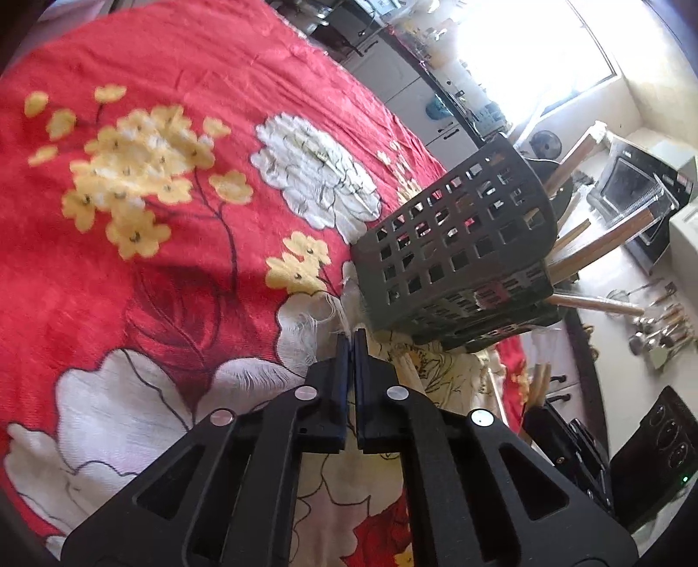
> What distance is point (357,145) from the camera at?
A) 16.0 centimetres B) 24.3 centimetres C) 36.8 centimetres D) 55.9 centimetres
B
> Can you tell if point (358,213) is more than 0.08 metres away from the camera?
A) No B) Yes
B
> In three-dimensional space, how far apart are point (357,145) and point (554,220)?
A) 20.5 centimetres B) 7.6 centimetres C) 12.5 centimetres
A
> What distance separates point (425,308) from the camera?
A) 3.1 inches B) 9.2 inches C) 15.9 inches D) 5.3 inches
D
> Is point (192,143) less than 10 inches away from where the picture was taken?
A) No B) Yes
B
